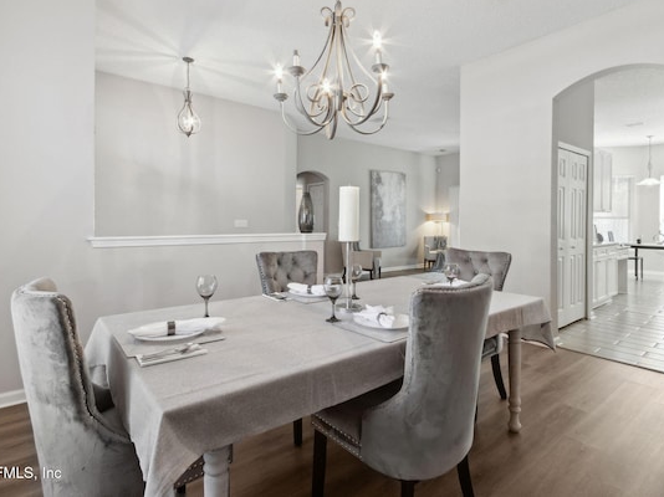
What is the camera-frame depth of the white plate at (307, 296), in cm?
208.4
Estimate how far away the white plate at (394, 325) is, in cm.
153.1
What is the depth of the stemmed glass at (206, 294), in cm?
169.3
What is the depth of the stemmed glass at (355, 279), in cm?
201.0
